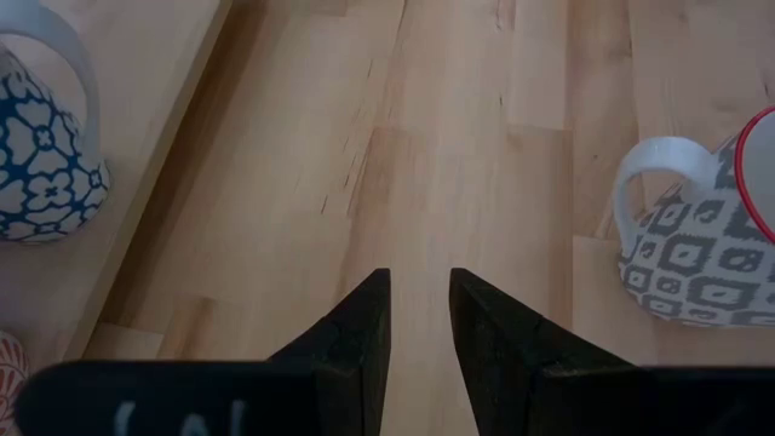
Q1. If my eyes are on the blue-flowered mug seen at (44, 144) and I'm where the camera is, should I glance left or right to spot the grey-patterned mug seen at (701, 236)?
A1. Right

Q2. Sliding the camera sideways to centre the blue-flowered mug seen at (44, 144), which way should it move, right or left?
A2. Left

